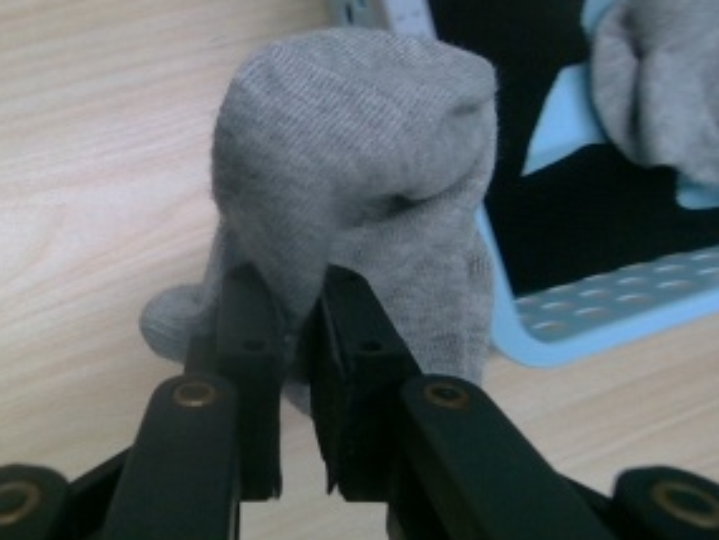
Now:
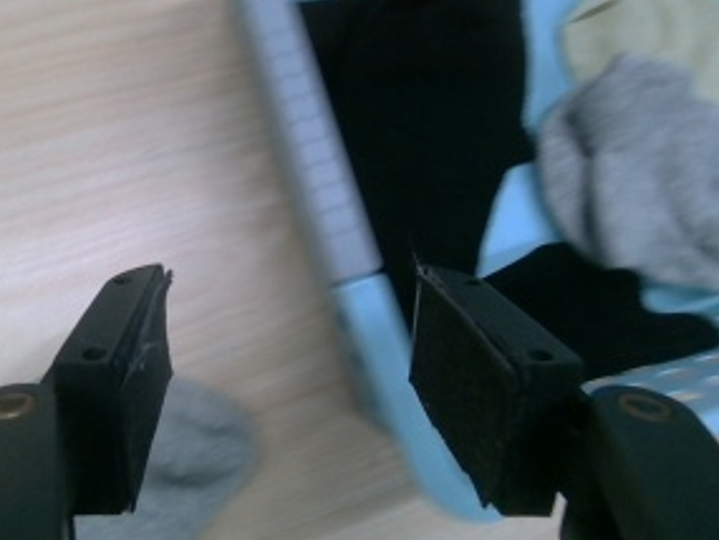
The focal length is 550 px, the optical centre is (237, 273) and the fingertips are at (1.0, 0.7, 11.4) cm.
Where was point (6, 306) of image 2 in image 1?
[80, 188]
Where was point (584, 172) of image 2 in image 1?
[634, 73]
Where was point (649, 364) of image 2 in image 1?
[686, 250]
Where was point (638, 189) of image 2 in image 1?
[685, 90]
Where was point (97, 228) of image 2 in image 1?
[165, 114]
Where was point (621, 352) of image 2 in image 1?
[659, 241]
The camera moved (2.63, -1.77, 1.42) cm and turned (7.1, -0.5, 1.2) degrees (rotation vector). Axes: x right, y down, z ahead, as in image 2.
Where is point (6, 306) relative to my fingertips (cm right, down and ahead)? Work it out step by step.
Same point in image 1: (80, 188)
Lens distortion: small
With the camera's turn undone = (80, 188) rotated by (-7.1, 0.5, -1.2) degrees = (86, 260)
Parallax in x = 86 - 6 = 80 px
Pixels from centre = 86 - 237 = -151 px
Depth = (focal length × move right - pixels from centre × move ahead) / parallax = (550 × 2.63 - (-151) × 1.42) / 80 = (1446.5 - (-214.42)) / 80 = 1660.92 / 80 = 20.8 cm
Right of the camera = (x - centre x) × depth / focal length = (6 - 237) × 20.8 / 550 = -8.7 cm
Down from the camera = (y - centre y) × depth / focal length = (306 - 273) × 20.8 / 550 = 1.2 cm
From the fingertips = (right, down, depth) - fingertips = (-8.7, 1.2, 20.8) - (1.0, 0.7, 11.4) = (-9.7, 0.5, 9.4) cm
Between the fingers? no
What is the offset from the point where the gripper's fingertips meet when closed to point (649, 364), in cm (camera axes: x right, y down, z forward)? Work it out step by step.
Same point in image 1: (686, 250)
Lens distortion: small
With the camera's turn undone = (686, 250) rotated by (-7.1, 0.5, -1.2) degrees = (695, 309)
Parallax in y = 309 - 364 = -55 px
Pixels from centre = 309 - 273 = 36 px
Depth = (focal length × move down - pixels from centre × move ahead) / parallax = (550 × (-1.77) - 36 × 1.42) / (-55) = (-973.5 - 51.12) / (-55) = -1024.62 / (-55) = 18.6 cm
Right of the camera ≈ 14.1 cm
Down from the camera ≈ 3.2 cm
From the fingertips = (right, down, depth) - fingertips = (14.1, 3.2, 18.6) - (1.0, 0.7, 11.4) = (13.1, 2.5, 7.2) cm
Between the fingers? no
